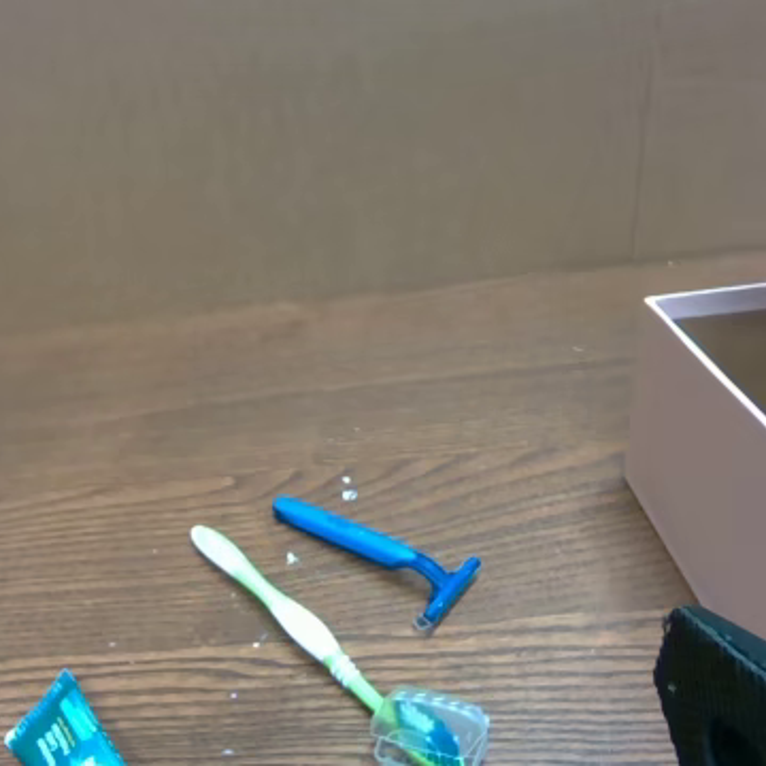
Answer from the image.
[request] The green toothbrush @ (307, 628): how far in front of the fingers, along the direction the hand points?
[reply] 147 millimeters
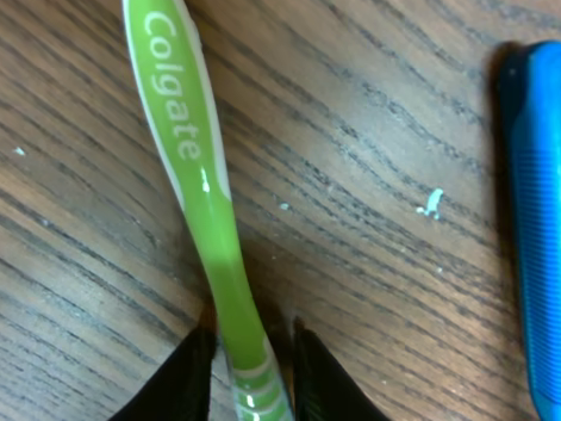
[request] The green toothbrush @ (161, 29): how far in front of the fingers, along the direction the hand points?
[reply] 8 millimeters
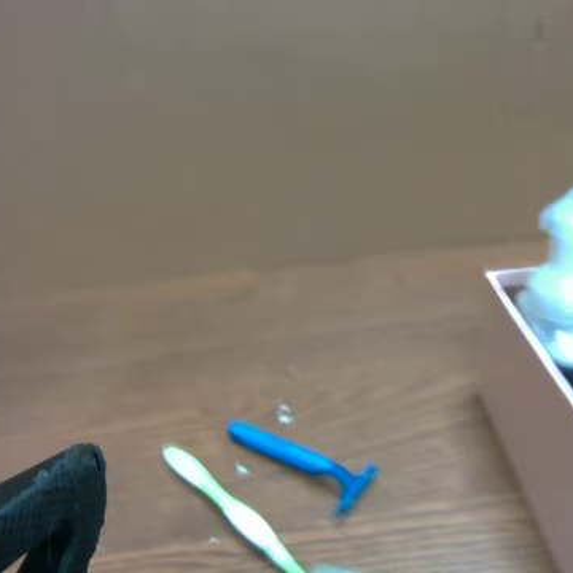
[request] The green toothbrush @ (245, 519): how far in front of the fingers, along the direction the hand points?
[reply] 139 millimeters
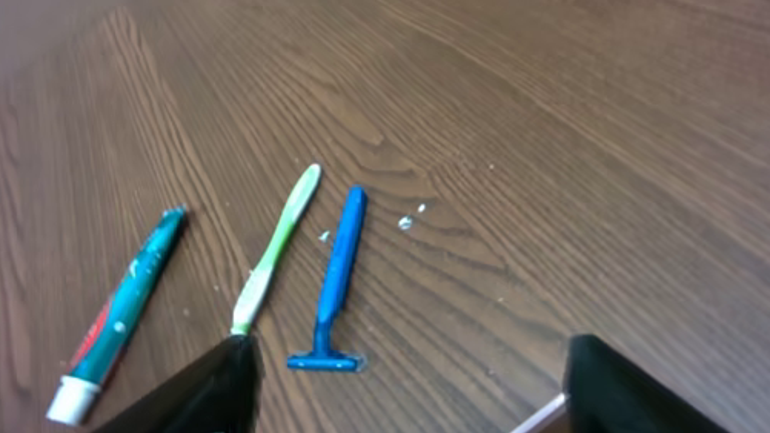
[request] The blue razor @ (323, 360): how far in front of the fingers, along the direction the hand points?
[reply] 125 millimeters
